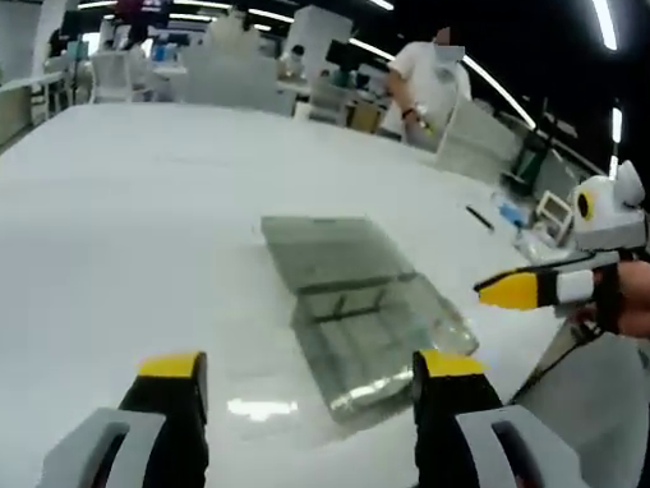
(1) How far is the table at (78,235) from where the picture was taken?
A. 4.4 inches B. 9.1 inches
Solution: B
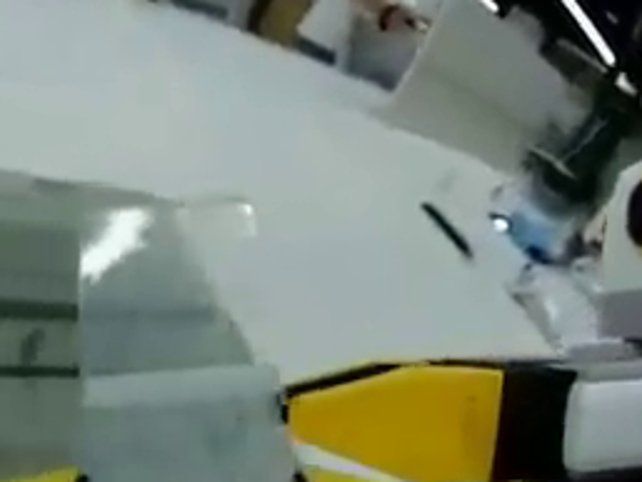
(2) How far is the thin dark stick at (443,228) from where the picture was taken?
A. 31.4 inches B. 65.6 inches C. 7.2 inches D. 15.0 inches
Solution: A
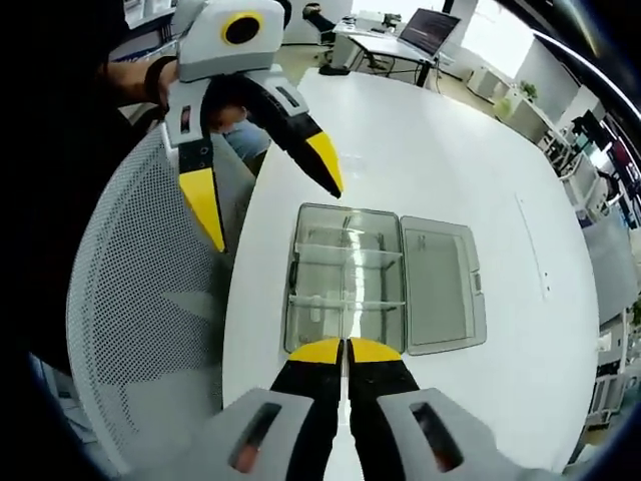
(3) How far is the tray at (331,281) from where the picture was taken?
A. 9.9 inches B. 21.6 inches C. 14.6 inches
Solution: A
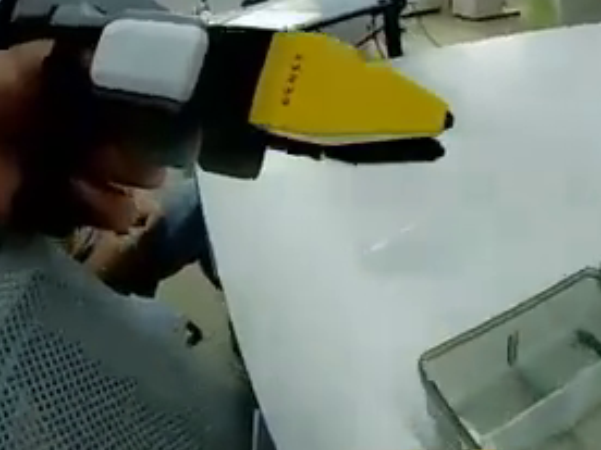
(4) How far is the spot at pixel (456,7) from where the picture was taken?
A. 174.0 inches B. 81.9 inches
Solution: A
